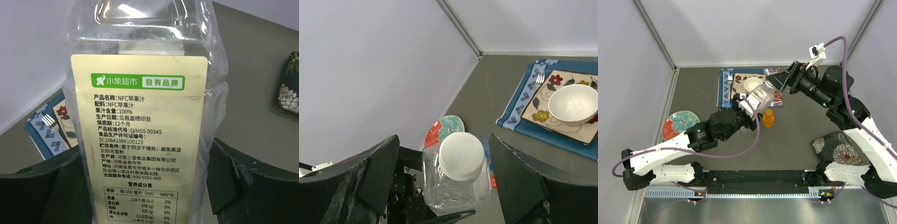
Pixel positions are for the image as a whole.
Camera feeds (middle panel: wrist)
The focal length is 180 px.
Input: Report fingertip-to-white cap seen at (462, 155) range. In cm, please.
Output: ~2.8 centimetres
